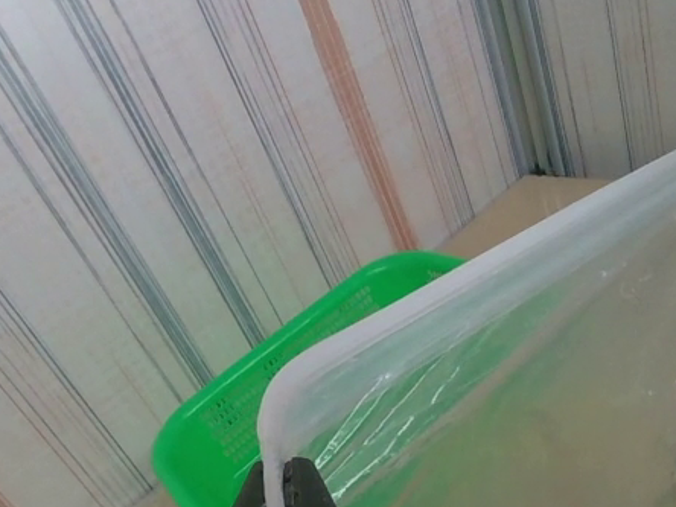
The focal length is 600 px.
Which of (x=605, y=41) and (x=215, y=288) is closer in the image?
(x=215, y=288)

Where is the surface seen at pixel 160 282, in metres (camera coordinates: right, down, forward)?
(-0.202, 0.033, 0.658)

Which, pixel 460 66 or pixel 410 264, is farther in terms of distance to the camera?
pixel 460 66

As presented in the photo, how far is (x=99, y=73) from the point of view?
0.59 m

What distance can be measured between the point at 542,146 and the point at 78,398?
782mm

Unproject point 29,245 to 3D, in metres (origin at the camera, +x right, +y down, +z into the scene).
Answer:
(-0.310, -0.008, 0.568)

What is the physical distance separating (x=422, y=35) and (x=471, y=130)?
16.5 centimetres

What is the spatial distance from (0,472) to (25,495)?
1.56 inches

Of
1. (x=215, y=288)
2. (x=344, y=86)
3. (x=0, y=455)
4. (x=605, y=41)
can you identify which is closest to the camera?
(x=0, y=455)

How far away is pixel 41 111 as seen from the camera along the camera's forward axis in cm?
56.0

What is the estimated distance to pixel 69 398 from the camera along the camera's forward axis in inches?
24.02

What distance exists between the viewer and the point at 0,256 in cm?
55.2

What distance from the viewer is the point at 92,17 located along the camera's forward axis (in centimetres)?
57.6

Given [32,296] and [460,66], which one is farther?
[460,66]

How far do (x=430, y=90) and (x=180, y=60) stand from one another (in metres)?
0.37

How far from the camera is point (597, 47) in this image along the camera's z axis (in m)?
0.85

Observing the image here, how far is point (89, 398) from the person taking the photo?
62.3cm

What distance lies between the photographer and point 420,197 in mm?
883

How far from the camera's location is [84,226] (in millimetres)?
599

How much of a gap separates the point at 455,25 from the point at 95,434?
724 millimetres

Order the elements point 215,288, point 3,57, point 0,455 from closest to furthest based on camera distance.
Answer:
1. point 3,57
2. point 0,455
3. point 215,288

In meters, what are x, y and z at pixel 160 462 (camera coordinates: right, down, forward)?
(-0.168, 0.197, 0.538)

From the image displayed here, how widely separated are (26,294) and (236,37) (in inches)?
14.34
